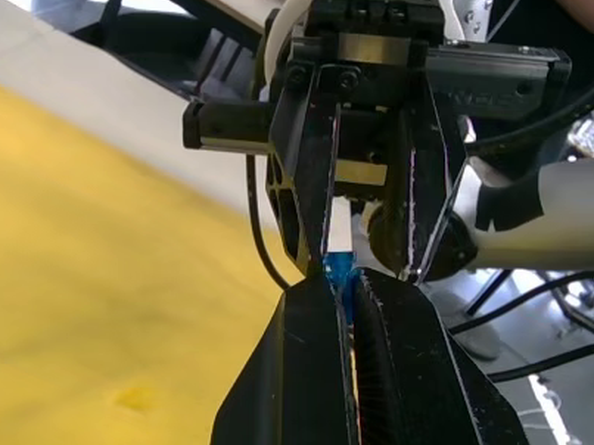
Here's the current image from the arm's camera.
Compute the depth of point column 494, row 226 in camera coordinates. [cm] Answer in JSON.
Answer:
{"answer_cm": 33.5}
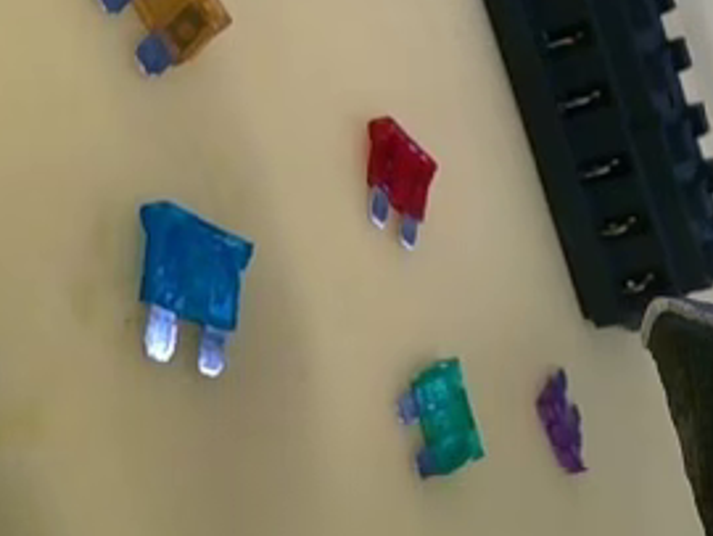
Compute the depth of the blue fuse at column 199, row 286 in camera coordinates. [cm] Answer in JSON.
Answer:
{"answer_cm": 12.9}
